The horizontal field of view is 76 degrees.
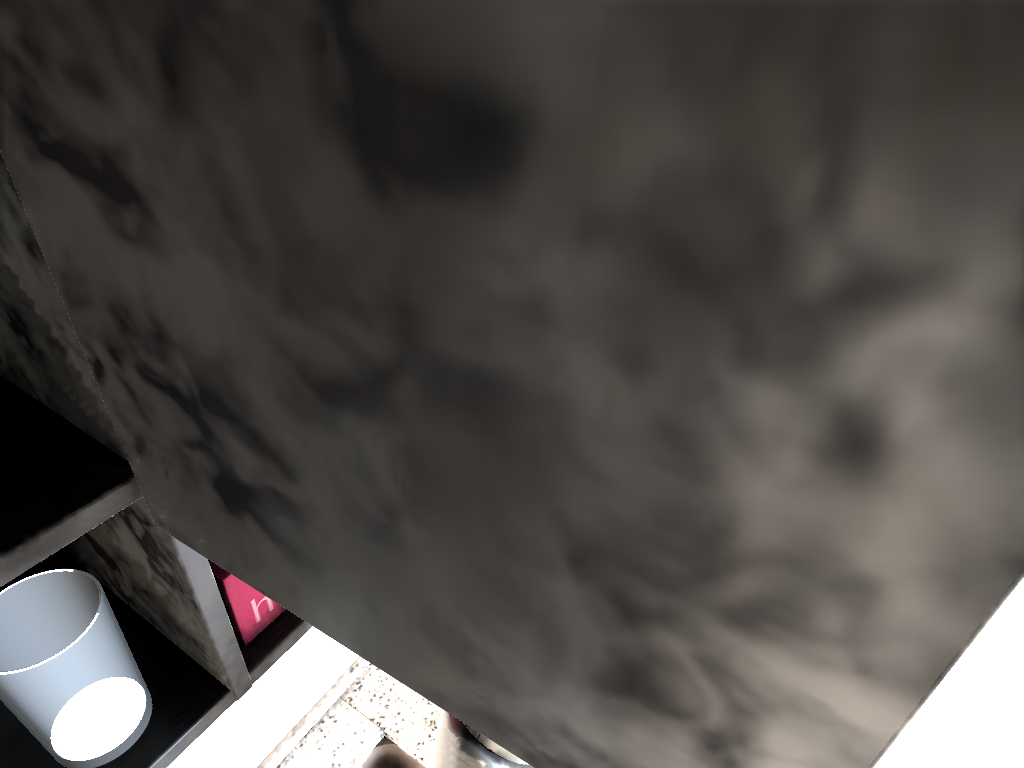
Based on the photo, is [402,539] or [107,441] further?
[107,441]

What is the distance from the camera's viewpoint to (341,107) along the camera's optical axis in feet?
0.43

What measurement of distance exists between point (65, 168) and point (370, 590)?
0.17 m

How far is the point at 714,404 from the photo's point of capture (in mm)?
121

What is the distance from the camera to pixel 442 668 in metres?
0.23

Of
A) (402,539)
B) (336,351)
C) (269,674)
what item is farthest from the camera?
(269,674)

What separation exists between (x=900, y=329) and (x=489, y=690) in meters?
0.18

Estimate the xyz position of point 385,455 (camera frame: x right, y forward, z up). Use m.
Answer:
(-0.036, 0.185, -0.020)

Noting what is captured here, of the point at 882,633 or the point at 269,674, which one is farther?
the point at 269,674

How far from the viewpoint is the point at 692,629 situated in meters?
0.15

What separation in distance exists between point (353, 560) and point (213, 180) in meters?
0.13

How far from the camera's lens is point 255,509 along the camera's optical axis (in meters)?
0.25

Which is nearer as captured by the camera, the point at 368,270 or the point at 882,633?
the point at 882,633

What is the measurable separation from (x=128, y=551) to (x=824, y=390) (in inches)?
17.36

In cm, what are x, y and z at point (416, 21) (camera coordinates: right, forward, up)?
(-1.7, 11.4, 6.3)

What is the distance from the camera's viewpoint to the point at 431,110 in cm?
12.1

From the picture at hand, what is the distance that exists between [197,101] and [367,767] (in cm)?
115.6

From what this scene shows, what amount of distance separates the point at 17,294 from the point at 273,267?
0.701ft

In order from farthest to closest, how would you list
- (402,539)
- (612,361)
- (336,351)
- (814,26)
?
(402,539), (336,351), (612,361), (814,26)

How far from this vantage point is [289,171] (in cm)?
14.8

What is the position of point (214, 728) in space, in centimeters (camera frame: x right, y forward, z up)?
(-40.0, 87.4, -46.3)

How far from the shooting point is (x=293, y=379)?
0.19 m

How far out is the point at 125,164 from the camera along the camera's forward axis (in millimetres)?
181
